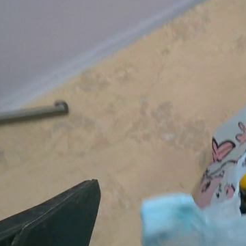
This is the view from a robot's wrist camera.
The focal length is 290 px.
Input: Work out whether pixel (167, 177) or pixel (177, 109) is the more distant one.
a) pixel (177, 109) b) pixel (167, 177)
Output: a
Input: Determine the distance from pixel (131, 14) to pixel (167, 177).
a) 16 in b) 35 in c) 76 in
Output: a
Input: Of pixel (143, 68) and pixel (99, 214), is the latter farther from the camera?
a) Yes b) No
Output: b
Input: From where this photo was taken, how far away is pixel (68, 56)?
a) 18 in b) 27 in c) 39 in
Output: b
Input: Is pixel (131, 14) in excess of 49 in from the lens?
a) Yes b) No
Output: b
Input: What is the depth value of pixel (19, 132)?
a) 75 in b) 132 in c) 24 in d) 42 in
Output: c
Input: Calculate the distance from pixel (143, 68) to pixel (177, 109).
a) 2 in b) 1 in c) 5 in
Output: c
